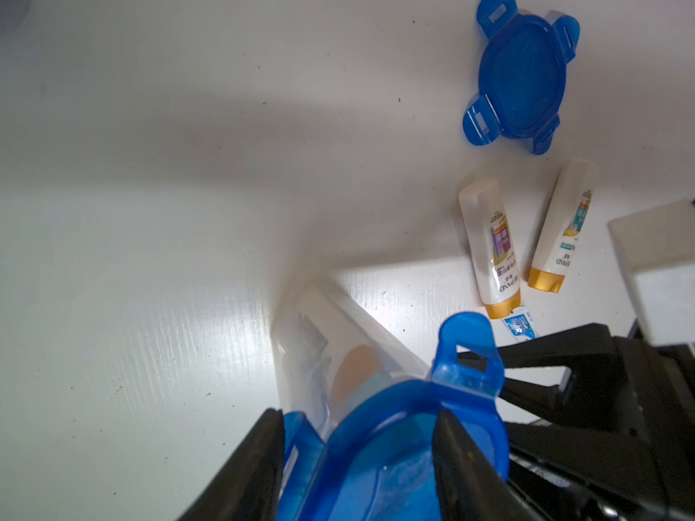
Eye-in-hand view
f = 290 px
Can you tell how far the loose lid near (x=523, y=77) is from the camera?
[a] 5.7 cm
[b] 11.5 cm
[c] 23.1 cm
c
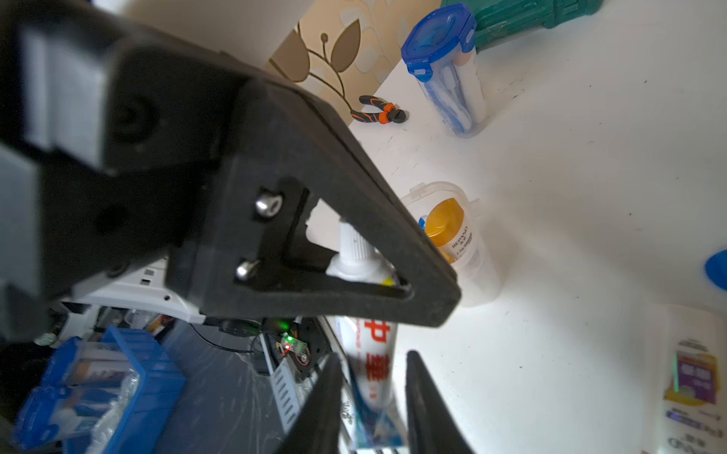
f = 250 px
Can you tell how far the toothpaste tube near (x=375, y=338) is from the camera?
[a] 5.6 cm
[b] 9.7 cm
b
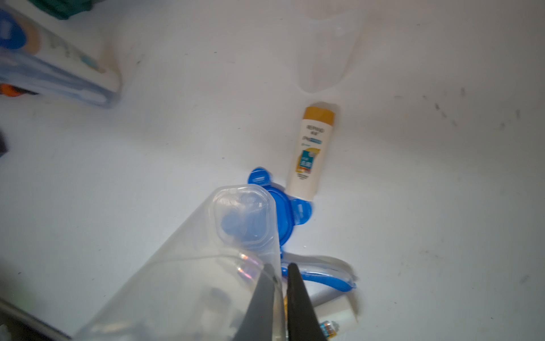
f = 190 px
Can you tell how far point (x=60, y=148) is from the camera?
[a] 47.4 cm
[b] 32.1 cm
b
